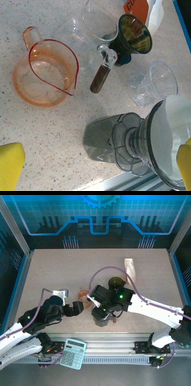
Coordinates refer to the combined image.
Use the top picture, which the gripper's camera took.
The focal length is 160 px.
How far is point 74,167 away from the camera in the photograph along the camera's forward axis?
0.29 m

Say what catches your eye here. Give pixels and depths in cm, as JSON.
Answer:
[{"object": "dripper", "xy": [130, 143], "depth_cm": 22.4}]

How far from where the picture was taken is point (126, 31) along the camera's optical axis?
39.8 centimetres

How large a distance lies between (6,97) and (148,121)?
22.8 cm

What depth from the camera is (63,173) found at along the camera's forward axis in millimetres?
273

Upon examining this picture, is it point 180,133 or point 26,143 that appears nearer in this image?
point 180,133

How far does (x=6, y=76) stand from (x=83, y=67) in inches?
6.30

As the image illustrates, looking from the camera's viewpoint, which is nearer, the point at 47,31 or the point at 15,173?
the point at 15,173

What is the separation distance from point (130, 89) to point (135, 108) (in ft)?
0.18

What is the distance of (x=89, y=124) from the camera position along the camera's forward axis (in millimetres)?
327

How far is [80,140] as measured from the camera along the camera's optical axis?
30.6 cm

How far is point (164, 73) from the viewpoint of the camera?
1.318 ft

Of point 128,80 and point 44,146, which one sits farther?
point 128,80

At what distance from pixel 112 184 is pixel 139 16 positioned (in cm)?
44.4

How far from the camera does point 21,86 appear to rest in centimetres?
27.6

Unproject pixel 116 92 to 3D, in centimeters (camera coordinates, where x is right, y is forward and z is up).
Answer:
(5.1, 38.9, 0.7)

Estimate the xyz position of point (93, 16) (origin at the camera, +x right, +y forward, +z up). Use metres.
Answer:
(-0.005, 0.419, 0.214)

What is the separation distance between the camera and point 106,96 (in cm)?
37.0
